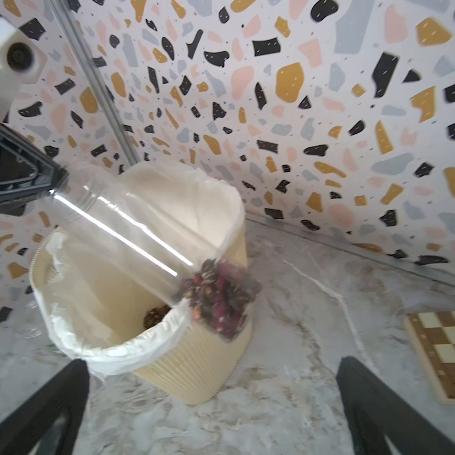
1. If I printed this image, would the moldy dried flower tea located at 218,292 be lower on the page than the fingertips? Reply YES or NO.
NO
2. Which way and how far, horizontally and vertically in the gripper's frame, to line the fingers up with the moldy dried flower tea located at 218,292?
right by 0.2 cm, down by 3.0 cm
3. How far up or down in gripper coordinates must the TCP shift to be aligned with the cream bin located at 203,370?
down by 24.6 cm
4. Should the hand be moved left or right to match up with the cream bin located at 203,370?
left
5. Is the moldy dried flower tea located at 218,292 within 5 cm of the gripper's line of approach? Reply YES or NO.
YES
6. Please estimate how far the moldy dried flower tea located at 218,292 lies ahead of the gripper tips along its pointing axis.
7.7 cm
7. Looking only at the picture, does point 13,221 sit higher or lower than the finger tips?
higher
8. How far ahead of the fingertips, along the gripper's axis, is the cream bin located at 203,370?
17.7 cm
